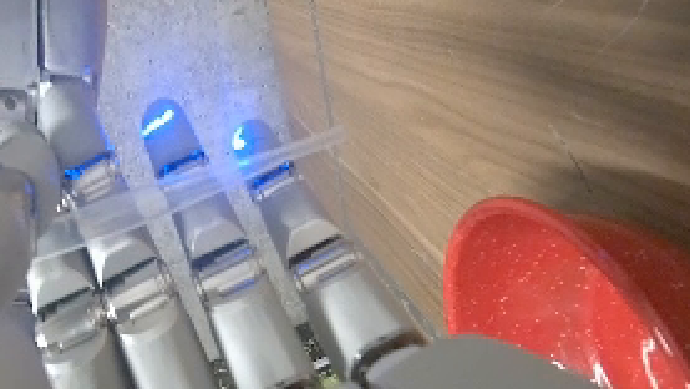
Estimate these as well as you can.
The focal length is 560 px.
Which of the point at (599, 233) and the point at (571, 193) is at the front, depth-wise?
the point at (599, 233)
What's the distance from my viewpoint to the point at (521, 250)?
11.4 in
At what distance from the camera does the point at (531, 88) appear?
12.3 in
